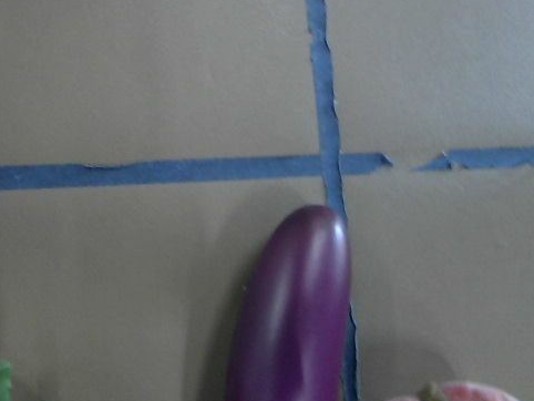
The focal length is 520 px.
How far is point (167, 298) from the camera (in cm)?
21.2
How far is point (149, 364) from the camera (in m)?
0.207
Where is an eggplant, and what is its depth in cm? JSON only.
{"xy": [293, 318], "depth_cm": 18.6}
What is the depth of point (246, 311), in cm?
19.4
